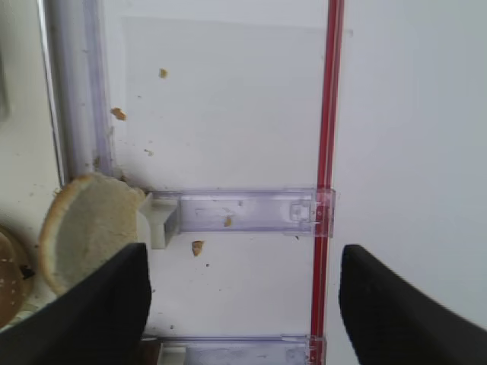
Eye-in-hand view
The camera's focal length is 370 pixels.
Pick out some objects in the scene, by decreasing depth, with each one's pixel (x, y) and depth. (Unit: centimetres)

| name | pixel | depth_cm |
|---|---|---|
| brown crumb | [197, 245] | 29.4 |
| brown crumb | [97, 161] | 27.7 |
| brown crumb | [116, 112] | 26.8 |
| brown round bread | [16, 274] | 26.0 |
| white bread slice | [93, 217] | 23.5 |

